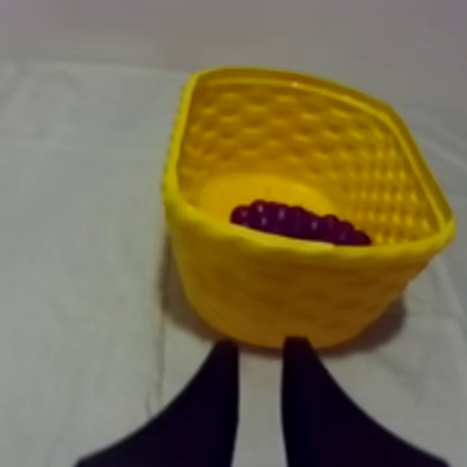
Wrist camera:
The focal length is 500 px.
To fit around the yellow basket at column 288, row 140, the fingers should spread 15.8 cm.
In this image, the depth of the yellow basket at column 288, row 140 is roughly 43.1 cm.
